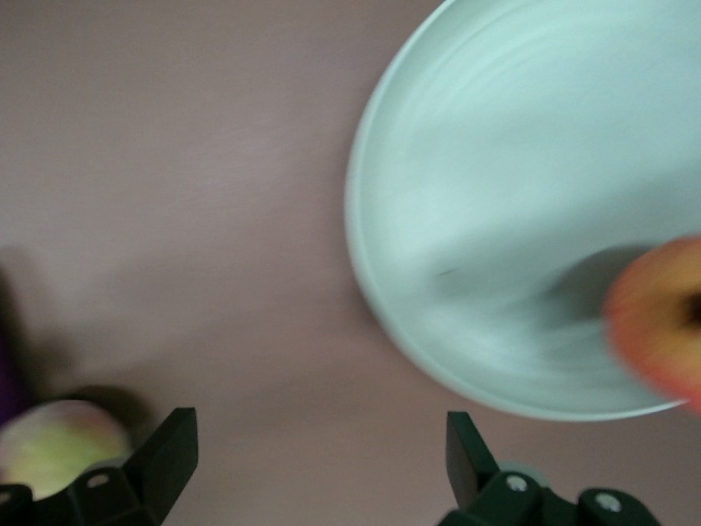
### I need to line up with the peach at column 54, row 450. How far sideways? Use cm. Roughly is fine. Reply in plain English.
From here, 17 centimetres to the left.

### What is the depth gap between the gripper fingertips and the peach at column 54, row 450, along the approach direction only? Use cm. Roughly is fine. Reply in plain English.
Around 9 centimetres to go.

### Looking at this frame, should the TCP go left to align with the red apple at column 663, row 318?
no

